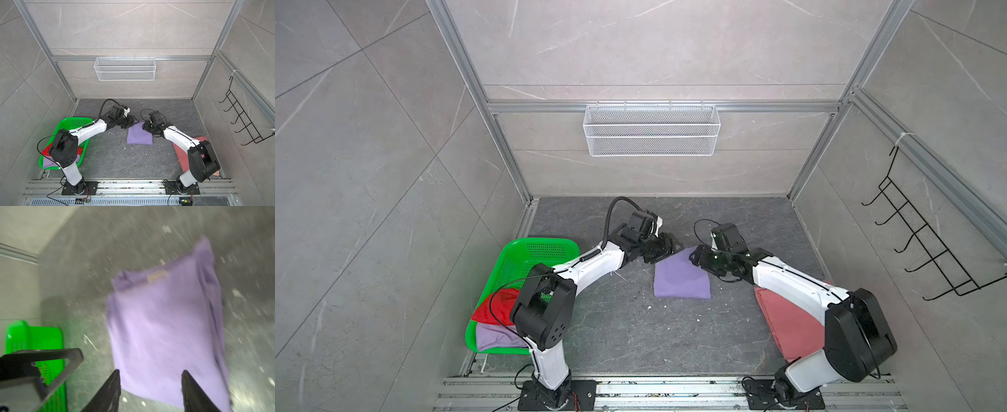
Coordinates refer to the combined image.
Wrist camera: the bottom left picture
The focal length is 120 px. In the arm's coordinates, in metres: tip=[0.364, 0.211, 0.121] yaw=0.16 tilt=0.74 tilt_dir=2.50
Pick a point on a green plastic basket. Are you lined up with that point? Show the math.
Green plastic basket: at (34, 334)
Going straight down, the gripper lands at: (185, 344)
Offset right in the picture ≈ -0.409 m
Offset up in the picture ≈ -0.007 m, after correcting for the viewing angle (in raw pixels, the point is above the landing spot)
Picture right, in the arm's axes = (cos(yaw), sin(yaw)) = (cos(0.16), sin(0.16)) = (0.987, 0.159)
Picture up, in the arm's axes = (-sin(yaw), cos(yaw)) = (-0.159, 0.987)
Move = offset right · picture right + offset up · picture up = -0.409 · (0.987, 0.159) + (-0.007) · (-0.159, 0.987) = (-0.403, -0.072) m
Goal = tip + move = (0.364, 0.211) + (-0.403, -0.072) = (-0.039, 0.139) m
Length of the move = √((-0.403)² + (-0.072)²) = 0.409 m
Lined up (within 0.02 m)? 0.409 ≥ 0.02, so no
